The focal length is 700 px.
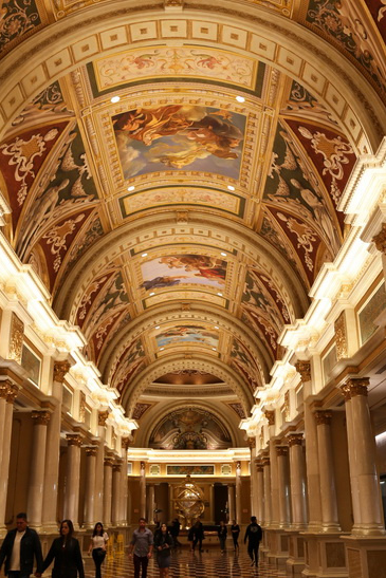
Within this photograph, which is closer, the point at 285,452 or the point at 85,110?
the point at 85,110

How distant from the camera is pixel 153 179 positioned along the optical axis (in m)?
19.2

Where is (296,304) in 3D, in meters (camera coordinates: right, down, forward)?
(2.88, 0.42, 19.59)

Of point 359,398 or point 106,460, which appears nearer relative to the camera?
point 359,398

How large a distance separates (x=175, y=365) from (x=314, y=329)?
81.9 feet

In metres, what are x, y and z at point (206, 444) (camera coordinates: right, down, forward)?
(0.96, 10.96, 50.95)

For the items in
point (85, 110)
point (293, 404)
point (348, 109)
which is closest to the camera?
point (348, 109)

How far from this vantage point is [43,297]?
1635 cm

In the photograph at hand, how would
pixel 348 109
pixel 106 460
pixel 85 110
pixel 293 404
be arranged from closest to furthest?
1. pixel 348 109
2. pixel 85 110
3. pixel 293 404
4. pixel 106 460

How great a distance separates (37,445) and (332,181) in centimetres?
939

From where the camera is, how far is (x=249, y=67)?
13.7 metres

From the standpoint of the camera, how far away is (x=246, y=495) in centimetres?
4517

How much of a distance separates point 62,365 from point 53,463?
2.54 m

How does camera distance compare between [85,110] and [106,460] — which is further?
[106,460]

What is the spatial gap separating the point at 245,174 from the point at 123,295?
10.2m

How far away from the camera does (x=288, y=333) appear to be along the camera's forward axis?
1990cm

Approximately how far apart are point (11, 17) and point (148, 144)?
254 inches

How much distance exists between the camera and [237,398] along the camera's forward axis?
4681 cm

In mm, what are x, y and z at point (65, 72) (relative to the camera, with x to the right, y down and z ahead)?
(-2384, -4032, 12646)

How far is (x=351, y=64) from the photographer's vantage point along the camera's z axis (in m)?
11.3

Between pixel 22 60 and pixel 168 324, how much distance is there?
74.7 feet

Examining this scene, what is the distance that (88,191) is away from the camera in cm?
1756

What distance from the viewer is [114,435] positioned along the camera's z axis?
1346 inches
